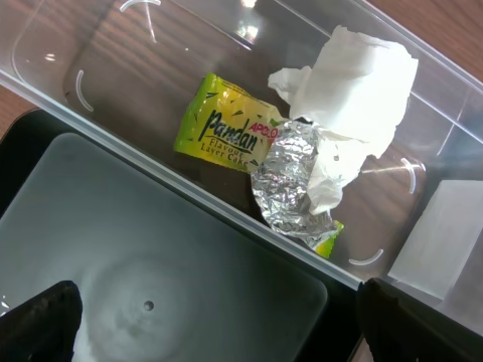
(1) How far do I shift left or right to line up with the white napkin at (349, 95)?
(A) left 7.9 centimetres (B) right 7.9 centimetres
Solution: B
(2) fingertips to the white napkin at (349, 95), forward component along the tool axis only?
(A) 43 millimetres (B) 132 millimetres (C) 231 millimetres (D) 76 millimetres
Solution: B
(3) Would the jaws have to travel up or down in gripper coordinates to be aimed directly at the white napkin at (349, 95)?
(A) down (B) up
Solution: B
